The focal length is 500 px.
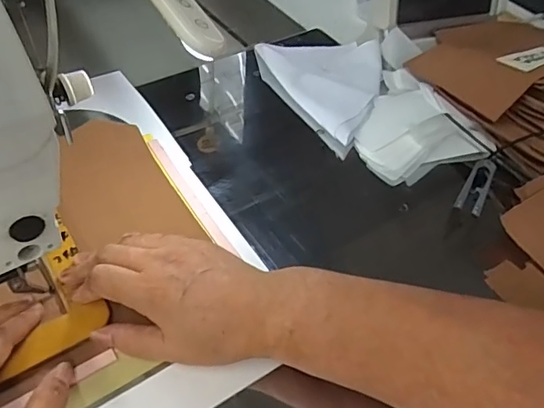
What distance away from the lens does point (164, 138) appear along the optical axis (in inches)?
19.30

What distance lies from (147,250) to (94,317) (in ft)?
0.215

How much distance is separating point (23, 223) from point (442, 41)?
1.581ft

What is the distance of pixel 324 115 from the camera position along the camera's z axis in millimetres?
507

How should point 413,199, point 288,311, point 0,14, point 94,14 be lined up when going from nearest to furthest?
1. point 0,14
2. point 288,311
3. point 413,199
4. point 94,14

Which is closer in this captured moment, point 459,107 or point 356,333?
point 356,333

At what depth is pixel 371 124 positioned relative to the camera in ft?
1.655

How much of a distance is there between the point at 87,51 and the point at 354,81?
12.15 inches

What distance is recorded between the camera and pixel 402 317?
29.7 centimetres

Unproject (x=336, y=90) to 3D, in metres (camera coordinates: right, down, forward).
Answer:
(0.069, -0.122, 0.539)

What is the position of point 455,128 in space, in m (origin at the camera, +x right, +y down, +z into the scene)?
(0.182, -0.075, 0.499)

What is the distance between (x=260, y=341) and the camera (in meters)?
0.316

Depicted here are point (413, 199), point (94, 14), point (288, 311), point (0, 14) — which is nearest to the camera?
point (0, 14)

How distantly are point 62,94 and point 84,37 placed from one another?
0.351m

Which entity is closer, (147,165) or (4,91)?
(4,91)

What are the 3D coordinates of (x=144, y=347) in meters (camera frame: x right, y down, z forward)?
(-0.085, 0.095, 0.334)

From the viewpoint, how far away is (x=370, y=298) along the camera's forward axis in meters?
0.309

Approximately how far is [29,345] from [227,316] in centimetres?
13.9

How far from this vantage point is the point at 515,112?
0.476 metres

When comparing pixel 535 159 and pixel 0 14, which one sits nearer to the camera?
pixel 0 14

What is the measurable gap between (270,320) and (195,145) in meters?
0.228

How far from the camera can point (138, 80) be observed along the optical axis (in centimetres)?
55.7

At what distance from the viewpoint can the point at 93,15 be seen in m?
0.656
